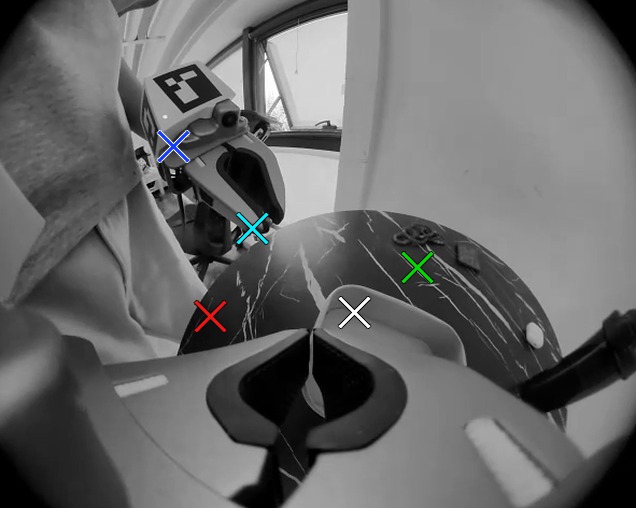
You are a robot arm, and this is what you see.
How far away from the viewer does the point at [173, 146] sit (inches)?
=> Approx. 4.0 inches.
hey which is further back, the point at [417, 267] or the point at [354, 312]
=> The point at [417, 267].
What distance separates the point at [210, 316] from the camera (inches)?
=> Approx. 8.5 inches.
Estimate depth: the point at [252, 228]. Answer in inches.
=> Approx. 5.9 inches.
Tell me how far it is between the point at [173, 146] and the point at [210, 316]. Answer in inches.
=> Approx. 9.1 inches.
